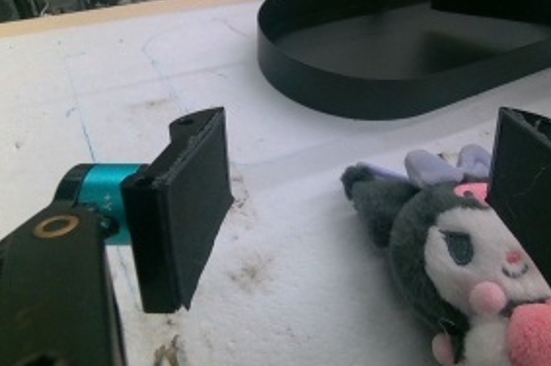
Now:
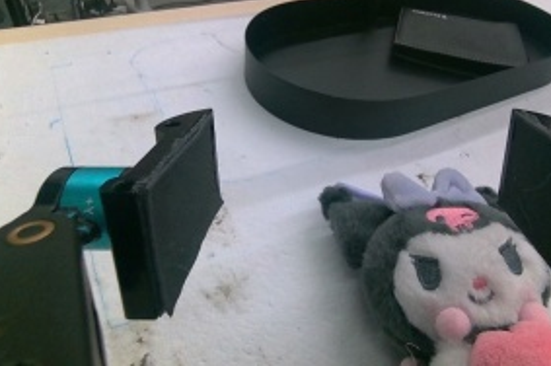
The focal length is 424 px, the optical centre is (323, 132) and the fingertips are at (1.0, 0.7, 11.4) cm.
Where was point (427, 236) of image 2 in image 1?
[457, 211]
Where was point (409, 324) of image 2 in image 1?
[442, 300]
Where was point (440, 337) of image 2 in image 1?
[474, 311]
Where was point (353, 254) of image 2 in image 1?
[379, 232]
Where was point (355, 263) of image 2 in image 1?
[381, 242]
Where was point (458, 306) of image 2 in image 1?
[492, 280]
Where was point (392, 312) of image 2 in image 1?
[423, 288]
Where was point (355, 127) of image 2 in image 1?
[373, 108]
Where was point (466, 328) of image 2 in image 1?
[501, 301]
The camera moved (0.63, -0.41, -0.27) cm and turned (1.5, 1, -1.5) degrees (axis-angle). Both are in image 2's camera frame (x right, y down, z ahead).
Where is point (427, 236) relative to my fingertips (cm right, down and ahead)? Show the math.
Same point in image 1: (457, 211)
Lens distortion: small
With the camera's turn undone = (457, 211) rotated by (-1.5, -1, 1.5) degrees = (447, 225)
Shift in x = 447 - 427 = 20 px
Pixels from centre = 447 - 323 = 124 px
Depth = (focal length * move right - pixels from centre * move ahead) / shift = (424 * 0.63 - 124 * (-0.27)) / 20 = (267.12 - (-33.48)) / 20 = 300.6 / 20 = 15.0 cm
Right of the camera = (x - centre x) * depth / focal length = (427 - 323) * 15.0 / 424 = 3.7 cm
Down from the camera = (y - centre y) * depth / focal length = (236 - 132) * 15.0 / 424 = 3.7 cm
Offset = (right, down, depth) - fingertips = (3.7, 3.7, 15.0) - (1.0, 0.7, 11.4) = (2.7, 3.0, 3.6) cm
If I closed now, would that point be between the fingertips? no
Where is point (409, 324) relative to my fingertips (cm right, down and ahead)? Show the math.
Same point in image 1: (442, 300)
Lens distortion: small
With the camera's turn undone = (442, 300) rotated by (-1.5, -1, 1.5) degrees = (431, 315)
Shift in x = 431 - 409 = 22 px
Pixels from centre = 431 - 323 = 108 px
Depth = (focal length * move right - pixels from centre * move ahead) / shift = (424 * 0.63 - 108 * (-0.27)) / 22 = (267.12 - (-29.16)) / 22 = 296.28 / 22 = 13.5 cm
Right of the camera = (x - centre x) * depth / focal length = (409 - 323) * 13.5 / 424 = 2.7 cm
Down from the camera = (y - centre y) * depth / focal length = (324 - 132) * 13.5 / 424 = 6.1 cm
Offset = (right, down, depth) - fingertips = (2.7, 6.1, 13.5) - (1.0, 0.7, 11.4) = (1.7, 5.4, 2.1) cm
If I closed now, would that point be between the fingertips? no
